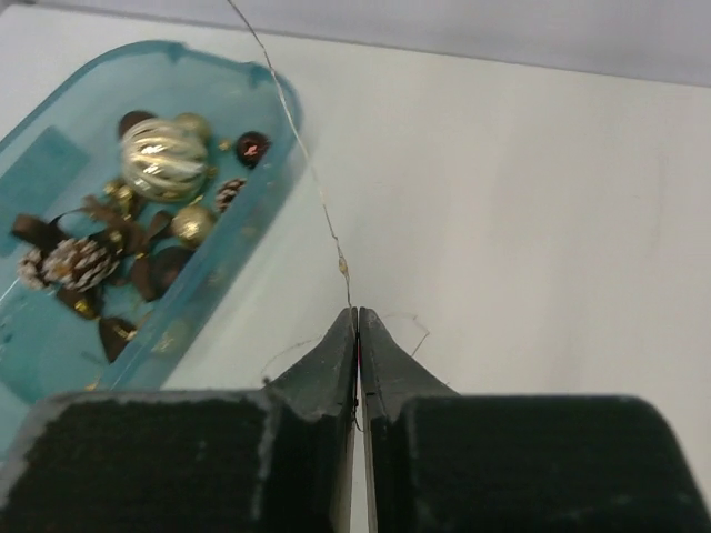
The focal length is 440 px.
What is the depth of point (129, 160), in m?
0.38
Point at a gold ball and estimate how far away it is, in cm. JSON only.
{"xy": [193, 222], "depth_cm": 37.4}
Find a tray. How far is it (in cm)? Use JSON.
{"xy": [60, 156], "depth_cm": 41.1}
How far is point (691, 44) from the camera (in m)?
0.39
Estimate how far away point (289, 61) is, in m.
0.50
